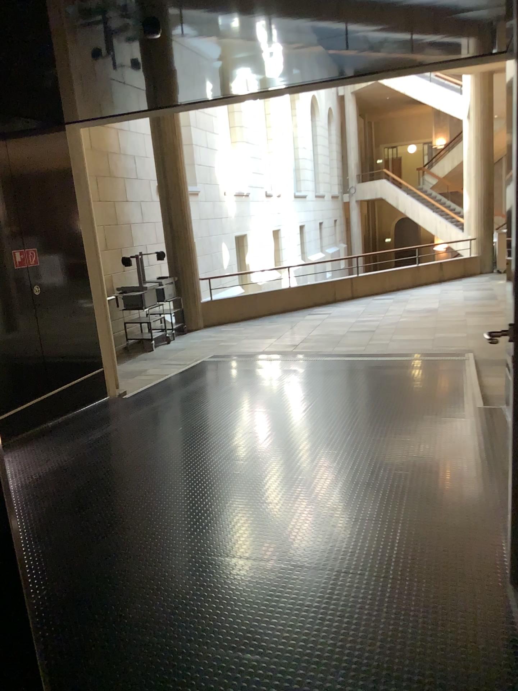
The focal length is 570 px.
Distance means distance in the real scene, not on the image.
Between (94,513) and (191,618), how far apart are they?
1.23 m

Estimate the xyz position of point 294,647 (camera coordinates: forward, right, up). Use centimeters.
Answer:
(211, 13, -114)

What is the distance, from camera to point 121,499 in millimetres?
3510

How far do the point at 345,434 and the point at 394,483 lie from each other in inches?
34.3

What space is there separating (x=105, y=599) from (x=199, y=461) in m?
1.63

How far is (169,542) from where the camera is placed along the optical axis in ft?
9.63

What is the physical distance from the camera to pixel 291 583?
2518 mm

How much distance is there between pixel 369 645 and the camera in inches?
81.9

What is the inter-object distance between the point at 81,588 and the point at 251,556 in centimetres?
79

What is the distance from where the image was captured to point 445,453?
3.81 metres

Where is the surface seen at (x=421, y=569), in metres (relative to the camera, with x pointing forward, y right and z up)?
(2.55, 0.73, -1.03)

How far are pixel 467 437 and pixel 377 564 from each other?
1.70 metres

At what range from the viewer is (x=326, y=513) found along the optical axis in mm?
3197

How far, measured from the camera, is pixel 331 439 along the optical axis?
14.0 feet

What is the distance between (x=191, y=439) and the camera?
439 cm

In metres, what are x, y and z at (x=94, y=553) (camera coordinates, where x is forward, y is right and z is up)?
(2.85, -0.81, -1.07)

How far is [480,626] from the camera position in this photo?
2.16m
